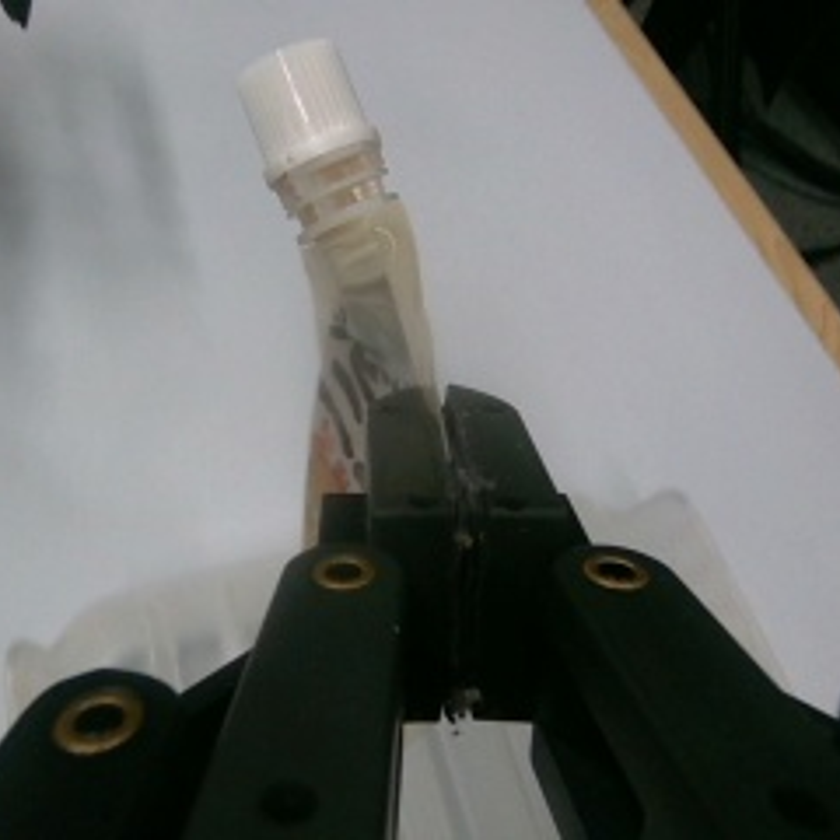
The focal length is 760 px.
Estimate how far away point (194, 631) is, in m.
0.32
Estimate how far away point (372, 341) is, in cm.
12.5
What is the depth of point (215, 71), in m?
0.51
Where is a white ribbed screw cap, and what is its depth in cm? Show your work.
Pixel: (302, 103)
Opposite edges: (253, 123), (351, 86)
Size in pixels = √((351 - 253)² + (123 - 86)²) = 105 px
Actual size ≈ 1.7 cm
Distance = focal length · actual size / size in pixels = 760 · 1.7 / 105 = 12.3 cm
